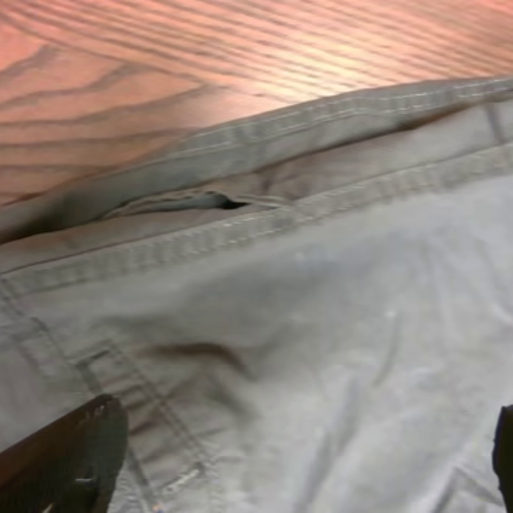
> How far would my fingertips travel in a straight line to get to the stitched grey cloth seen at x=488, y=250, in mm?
178 mm
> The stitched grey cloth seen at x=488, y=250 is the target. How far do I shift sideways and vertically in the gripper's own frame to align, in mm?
right by 92 mm and down by 31 mm
